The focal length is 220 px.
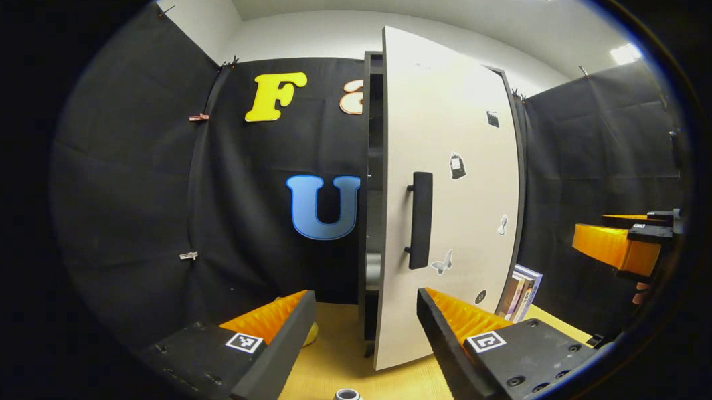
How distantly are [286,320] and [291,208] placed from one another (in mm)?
825

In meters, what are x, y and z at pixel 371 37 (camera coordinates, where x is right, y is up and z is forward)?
(0.083, 1.124, 0.941)

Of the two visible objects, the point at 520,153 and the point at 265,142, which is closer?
the point at 520,153

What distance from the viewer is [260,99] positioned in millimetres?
896

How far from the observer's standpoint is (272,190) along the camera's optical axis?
2.936 ft

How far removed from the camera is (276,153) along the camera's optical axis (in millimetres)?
899

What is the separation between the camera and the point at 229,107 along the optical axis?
0.875 m

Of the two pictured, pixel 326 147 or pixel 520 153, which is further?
pixel 326 147

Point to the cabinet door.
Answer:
(451,202)

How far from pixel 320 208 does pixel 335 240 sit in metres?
0.170

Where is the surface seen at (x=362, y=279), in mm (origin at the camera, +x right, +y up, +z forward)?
(13, -206, 454)

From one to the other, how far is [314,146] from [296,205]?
30.9 centimetres

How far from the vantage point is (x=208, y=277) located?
2.700 feet

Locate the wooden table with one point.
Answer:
(339, 356)

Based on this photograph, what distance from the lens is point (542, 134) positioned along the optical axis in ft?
3.194

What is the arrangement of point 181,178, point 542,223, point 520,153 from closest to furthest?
point 520,153, point 181,178, point 542,223

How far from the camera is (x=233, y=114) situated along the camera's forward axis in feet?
2.886

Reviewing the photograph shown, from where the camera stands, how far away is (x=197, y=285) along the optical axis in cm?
76.8

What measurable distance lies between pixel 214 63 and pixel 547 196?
7.416 feet
